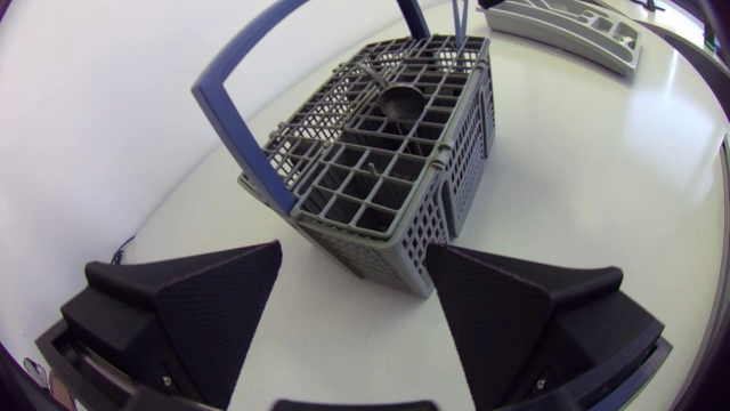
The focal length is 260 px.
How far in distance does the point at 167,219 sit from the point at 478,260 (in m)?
0.63

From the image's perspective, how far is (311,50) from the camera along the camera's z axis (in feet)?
1.99

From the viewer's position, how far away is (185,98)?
0.49 meters

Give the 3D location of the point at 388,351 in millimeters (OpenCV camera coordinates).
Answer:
(28, 134, 179)

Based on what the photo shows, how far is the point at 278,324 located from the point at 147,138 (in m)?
0.55

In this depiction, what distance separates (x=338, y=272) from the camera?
24.4 centimetres

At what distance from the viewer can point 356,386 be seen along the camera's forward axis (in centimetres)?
16.6

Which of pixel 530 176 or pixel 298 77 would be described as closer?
pixel 530 176

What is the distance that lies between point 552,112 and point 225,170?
22.38 inches

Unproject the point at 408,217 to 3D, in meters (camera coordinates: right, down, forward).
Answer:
(0.025, 0.014, 0.114)

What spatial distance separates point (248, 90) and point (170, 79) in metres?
0.20

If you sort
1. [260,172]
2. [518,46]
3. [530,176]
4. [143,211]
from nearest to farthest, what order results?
[260,172], [530,176], [518,46], [143,211]

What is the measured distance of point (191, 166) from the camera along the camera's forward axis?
0.57 meters

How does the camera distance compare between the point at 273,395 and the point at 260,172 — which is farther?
the point at 273,395

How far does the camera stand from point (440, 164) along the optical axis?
0.410 feet

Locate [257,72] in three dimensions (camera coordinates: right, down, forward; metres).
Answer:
(-0.238, -0.280, 0.561)

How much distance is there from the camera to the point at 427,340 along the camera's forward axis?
0.17m

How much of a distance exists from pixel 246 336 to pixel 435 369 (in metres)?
0.15

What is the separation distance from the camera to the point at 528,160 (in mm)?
230

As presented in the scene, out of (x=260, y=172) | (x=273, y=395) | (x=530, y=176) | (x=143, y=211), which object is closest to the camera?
(x=260, y=172)

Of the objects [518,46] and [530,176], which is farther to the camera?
[518,46]

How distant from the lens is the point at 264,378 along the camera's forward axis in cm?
19.4

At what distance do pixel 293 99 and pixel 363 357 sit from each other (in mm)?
517
